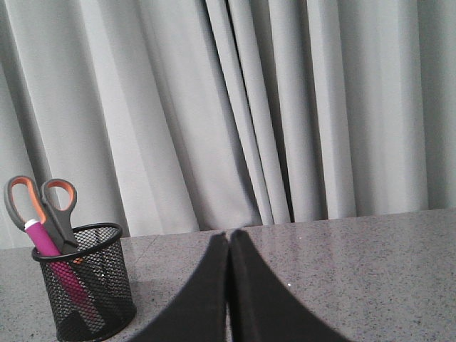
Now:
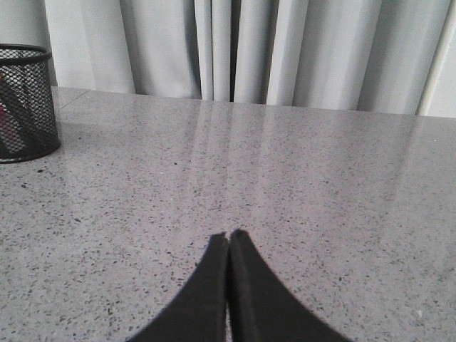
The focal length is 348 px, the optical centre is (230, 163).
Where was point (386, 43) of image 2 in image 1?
[440, 137]
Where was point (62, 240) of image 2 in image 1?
out of view
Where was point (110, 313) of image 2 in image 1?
out of view
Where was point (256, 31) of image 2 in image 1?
[302, 153]
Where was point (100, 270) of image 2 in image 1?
out of view
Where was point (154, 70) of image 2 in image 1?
[213, 205]
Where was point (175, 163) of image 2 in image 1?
hidden
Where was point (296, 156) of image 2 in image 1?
[376, 287]
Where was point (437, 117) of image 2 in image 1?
out of view
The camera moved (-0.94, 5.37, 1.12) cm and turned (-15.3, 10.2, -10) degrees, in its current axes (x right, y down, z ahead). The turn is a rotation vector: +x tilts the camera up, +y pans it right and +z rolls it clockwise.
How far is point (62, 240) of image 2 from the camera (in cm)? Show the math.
Match in image 1: out of view, so can't triangulate
Depth ≈ 24.1 cm
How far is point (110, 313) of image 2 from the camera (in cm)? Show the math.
Match in image 1: out of view, so can't triangulate
Depth ≈ 19.1 cm
